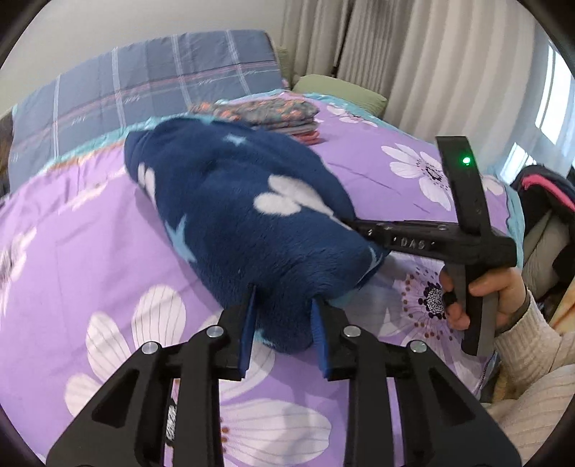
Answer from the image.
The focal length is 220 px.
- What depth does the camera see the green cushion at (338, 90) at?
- Approx. 97.5 cm
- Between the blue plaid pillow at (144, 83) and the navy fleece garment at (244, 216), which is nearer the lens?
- The navy fleece garment
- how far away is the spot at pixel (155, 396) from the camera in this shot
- Approx. 4.6 cm
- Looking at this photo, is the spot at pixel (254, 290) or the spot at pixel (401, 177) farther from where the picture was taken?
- The spot at pixel (401, 177)
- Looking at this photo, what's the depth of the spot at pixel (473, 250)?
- Approx. 11.7 cm
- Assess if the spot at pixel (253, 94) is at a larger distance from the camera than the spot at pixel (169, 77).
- Yes
